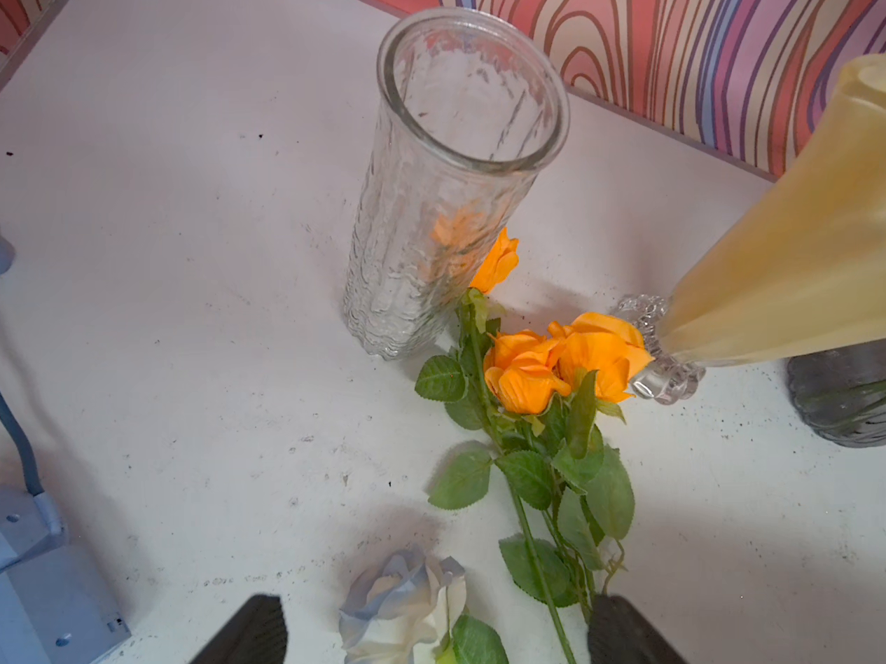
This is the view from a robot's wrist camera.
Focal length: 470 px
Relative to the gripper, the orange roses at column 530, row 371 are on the right.
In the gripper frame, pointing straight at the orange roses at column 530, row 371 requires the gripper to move down.
